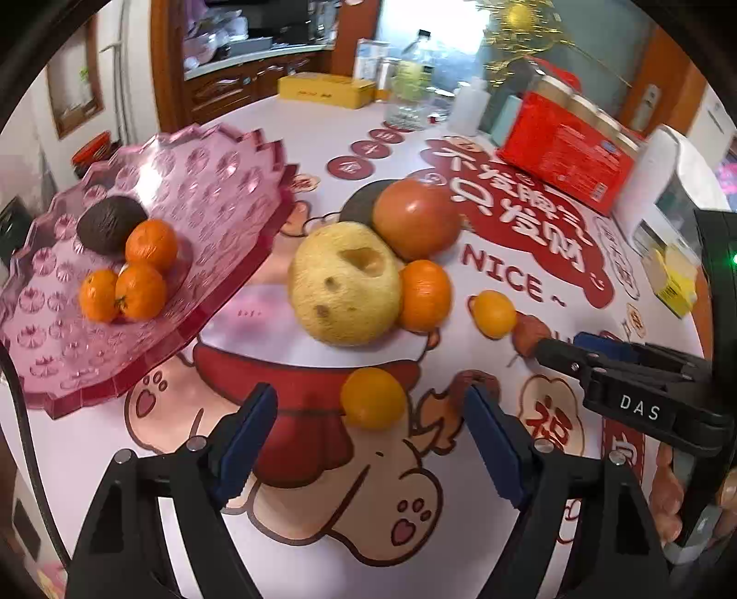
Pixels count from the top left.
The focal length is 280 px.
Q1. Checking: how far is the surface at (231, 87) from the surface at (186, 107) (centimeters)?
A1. approx. 34.6 cm

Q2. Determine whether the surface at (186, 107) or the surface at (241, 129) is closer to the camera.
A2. the surface at (241, 129)

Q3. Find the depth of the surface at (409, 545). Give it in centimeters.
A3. approx. 11.8 cm

